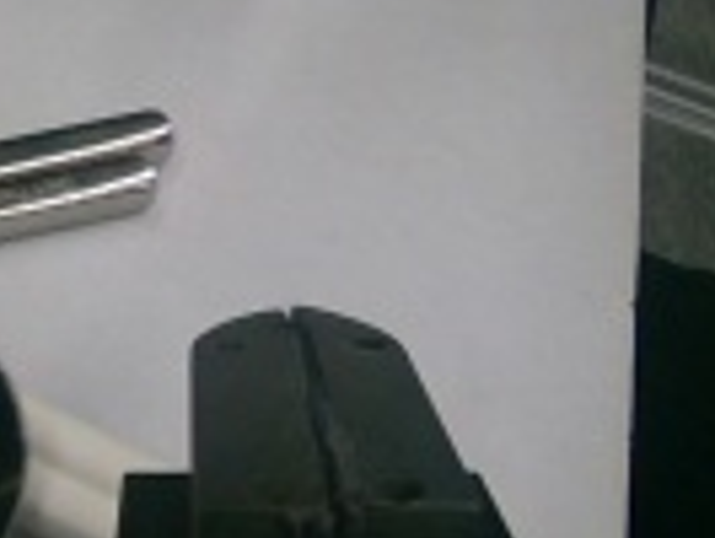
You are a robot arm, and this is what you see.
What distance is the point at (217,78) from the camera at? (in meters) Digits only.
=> 0.196
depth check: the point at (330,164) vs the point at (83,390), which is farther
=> point at (330,164)
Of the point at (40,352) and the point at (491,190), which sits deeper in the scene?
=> point at (491,190)
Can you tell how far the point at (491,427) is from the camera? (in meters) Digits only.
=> 0.170
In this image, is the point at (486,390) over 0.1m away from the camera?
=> yes
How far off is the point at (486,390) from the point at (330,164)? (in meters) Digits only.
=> 0.045
